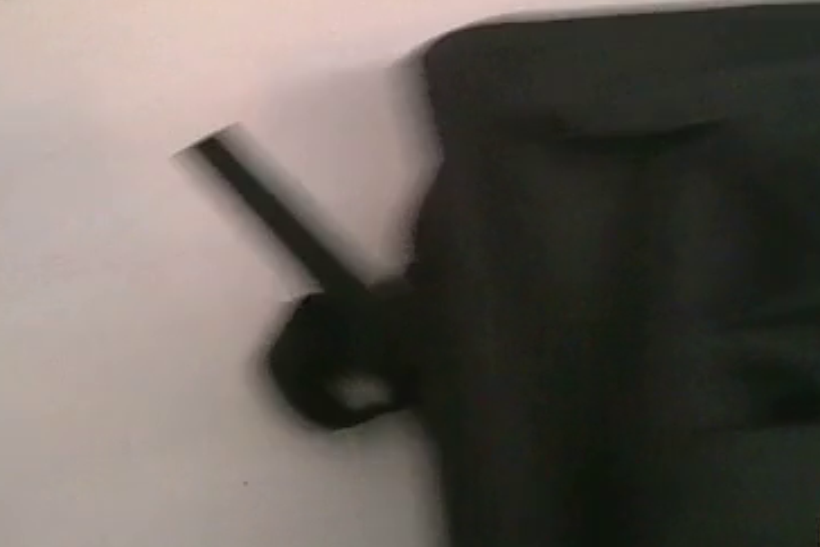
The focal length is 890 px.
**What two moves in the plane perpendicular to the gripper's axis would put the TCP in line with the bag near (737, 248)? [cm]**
9.2 to the right, 4.2 down

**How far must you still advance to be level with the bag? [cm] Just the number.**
12.5

